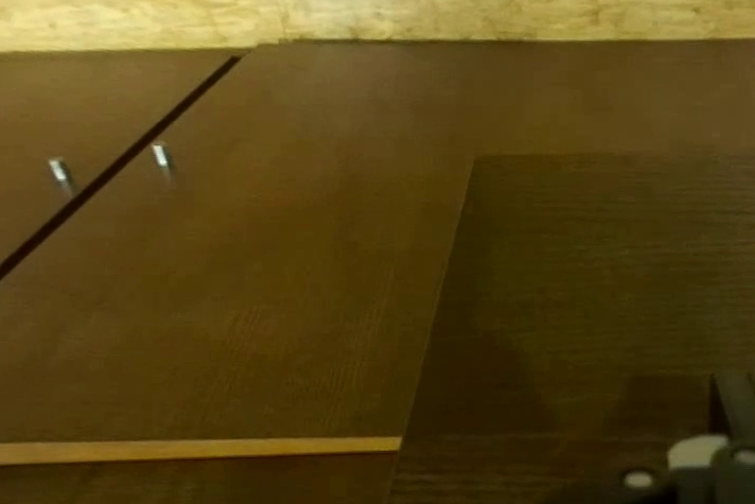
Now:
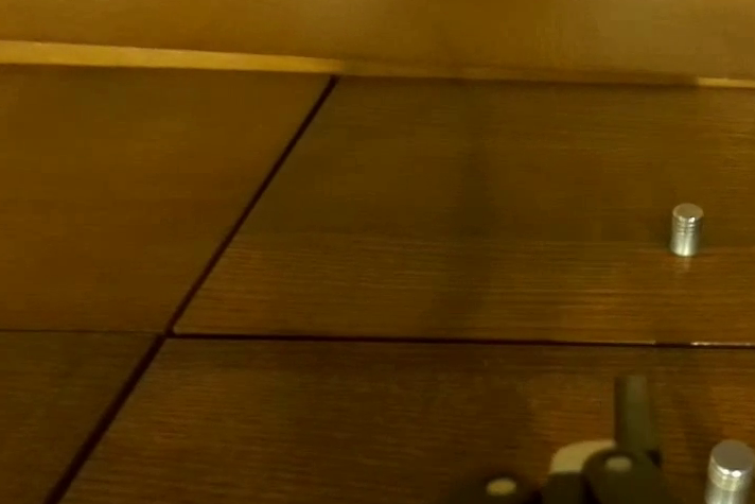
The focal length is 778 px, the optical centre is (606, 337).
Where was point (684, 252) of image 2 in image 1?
out of view
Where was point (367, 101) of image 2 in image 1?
hidden
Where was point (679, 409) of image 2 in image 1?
out of view
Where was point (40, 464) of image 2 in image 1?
out of view
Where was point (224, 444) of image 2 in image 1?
out of view
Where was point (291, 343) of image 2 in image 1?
out of view
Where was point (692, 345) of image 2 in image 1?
out of view
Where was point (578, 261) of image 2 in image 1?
out of view
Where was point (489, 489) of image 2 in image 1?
on the gripper
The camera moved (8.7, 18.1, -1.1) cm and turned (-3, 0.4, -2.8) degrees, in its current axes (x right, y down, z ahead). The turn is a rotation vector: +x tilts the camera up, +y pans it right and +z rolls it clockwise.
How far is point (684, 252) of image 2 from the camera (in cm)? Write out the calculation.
Match in image 1: out of view, so can't triangulate
Depth by eye ~ 29.5 cm
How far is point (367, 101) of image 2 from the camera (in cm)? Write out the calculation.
Match in image 1: hidden, so can't triangulate
Depth by eye ~ 39.8 cm
